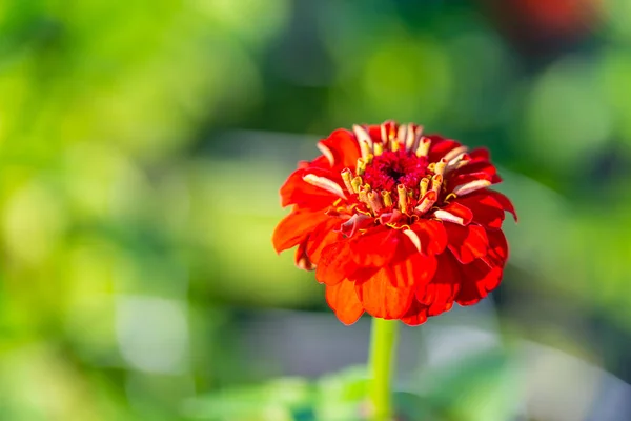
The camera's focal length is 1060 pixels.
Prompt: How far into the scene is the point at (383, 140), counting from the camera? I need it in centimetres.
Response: Its depth is about 29.6 cm.

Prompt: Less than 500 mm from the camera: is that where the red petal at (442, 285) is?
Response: Yes.

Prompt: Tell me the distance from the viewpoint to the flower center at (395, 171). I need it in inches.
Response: It's roughly 11.0 in from the lens.

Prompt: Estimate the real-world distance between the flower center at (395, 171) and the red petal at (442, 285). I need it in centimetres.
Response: Approximately 3.7 cm.

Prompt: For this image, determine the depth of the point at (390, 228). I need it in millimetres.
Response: Depth: 266 mm.

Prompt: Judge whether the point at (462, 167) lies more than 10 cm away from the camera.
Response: Yes.

